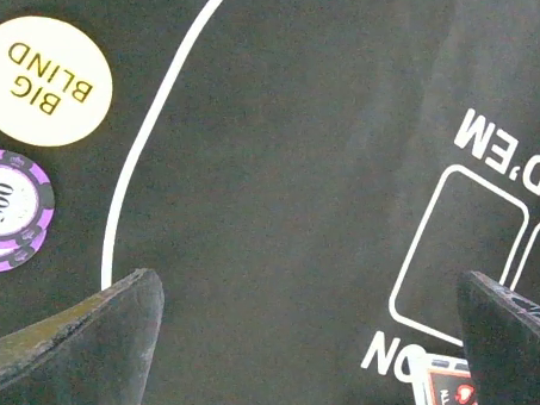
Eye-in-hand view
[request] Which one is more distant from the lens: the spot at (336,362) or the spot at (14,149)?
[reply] spot at (336,362)
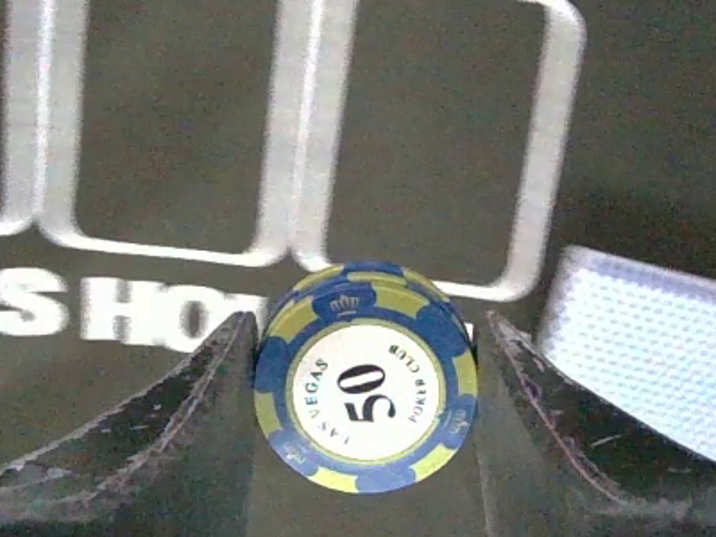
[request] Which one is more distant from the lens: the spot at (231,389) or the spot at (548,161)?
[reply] spot at (548,161)
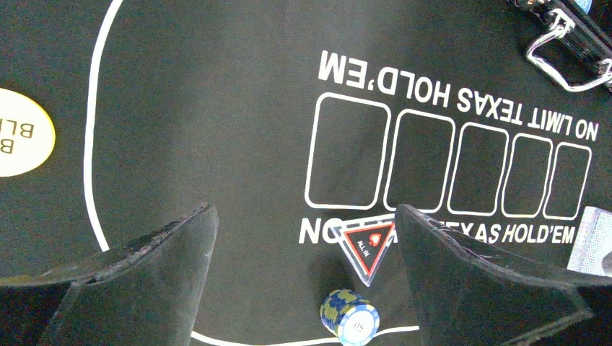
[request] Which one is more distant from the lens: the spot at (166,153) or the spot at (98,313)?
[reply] spot at (166,153)
